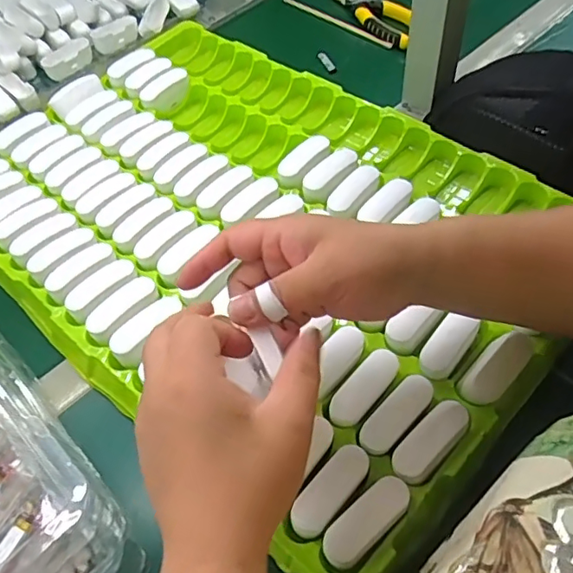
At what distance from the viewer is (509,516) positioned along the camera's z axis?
0.270 metres

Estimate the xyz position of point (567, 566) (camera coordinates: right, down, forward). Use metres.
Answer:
(0.121, 0.121, 0.242)

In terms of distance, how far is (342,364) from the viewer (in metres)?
0.422

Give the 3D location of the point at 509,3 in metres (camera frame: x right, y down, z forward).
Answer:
(0.310, -0.395, 0.785)

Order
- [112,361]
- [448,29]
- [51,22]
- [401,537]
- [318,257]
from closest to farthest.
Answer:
[318,257] < [401,537] < [112,361] < [448,29] < [51,22]

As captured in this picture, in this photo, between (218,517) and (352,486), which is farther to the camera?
(352,486)

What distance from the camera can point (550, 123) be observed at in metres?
0.499

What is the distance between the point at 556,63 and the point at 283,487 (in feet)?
1.613

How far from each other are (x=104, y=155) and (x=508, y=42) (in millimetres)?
511

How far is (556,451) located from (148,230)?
0.362 m

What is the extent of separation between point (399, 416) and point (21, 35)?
24.68 inches

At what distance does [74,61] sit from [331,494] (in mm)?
579

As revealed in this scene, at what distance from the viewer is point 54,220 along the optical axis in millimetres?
514

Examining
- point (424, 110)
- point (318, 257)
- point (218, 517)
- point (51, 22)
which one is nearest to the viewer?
point (218, 517)

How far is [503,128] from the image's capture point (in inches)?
20.60

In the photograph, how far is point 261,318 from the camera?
0.311 metres

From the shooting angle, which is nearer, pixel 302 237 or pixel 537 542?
pixel 537 542

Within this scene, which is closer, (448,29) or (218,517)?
(218,517)

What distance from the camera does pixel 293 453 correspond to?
263 mm

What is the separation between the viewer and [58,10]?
0.697m

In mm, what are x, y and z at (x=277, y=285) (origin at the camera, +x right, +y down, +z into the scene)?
(-5, -1, 306)

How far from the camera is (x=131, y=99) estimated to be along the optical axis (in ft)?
2.080

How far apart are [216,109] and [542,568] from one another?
0.540 metres
